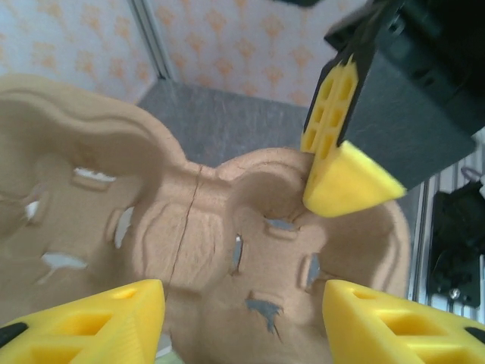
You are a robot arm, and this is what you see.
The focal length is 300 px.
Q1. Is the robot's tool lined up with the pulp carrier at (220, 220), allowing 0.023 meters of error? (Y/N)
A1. Y.

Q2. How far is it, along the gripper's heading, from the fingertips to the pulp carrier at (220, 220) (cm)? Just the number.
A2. 4.2

